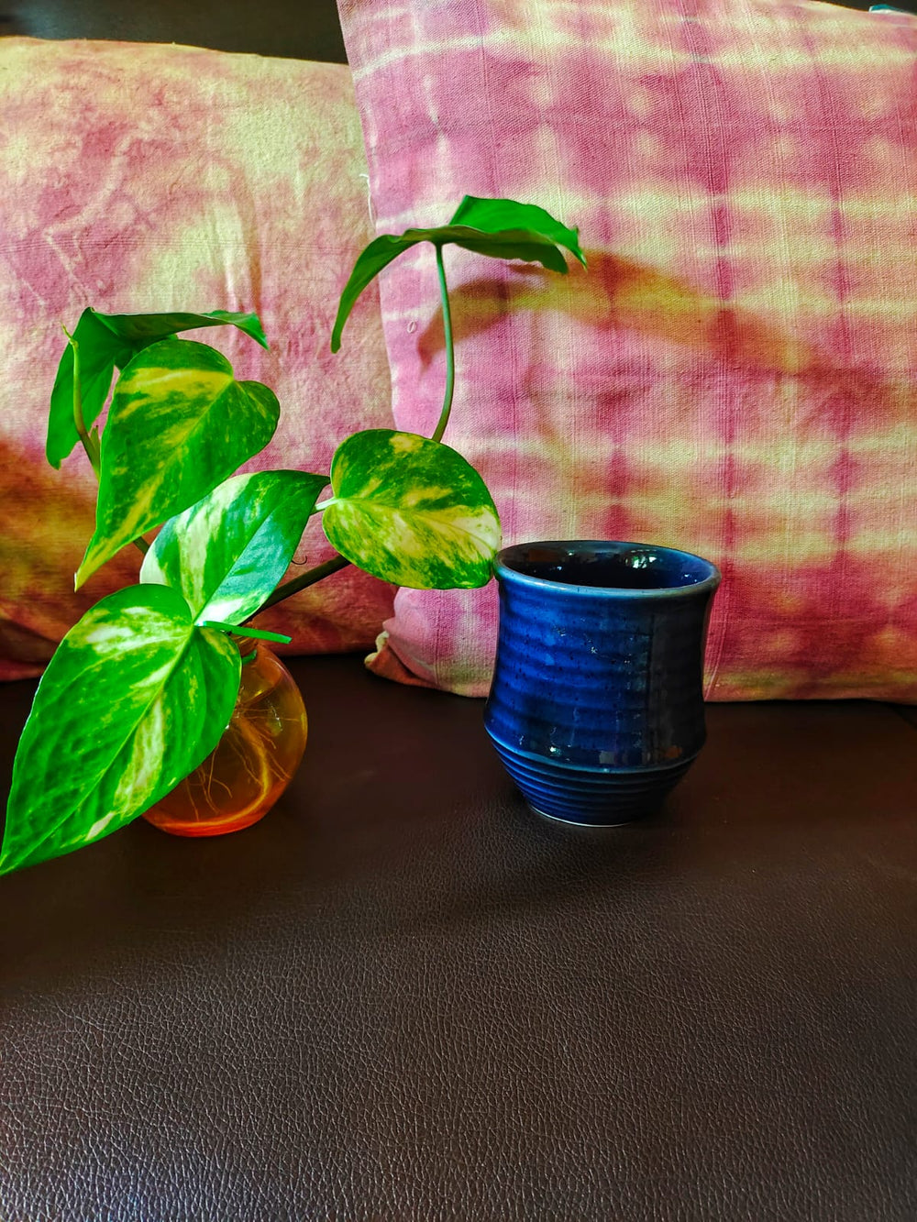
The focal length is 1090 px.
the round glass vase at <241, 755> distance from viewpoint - 0.383 metres
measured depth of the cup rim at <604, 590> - 0.371 metres
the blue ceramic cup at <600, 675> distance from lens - 0.378 metres
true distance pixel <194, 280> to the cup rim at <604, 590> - 0.237 metres
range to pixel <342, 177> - 0.494 metres
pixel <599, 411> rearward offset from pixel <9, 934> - 0.107 metres
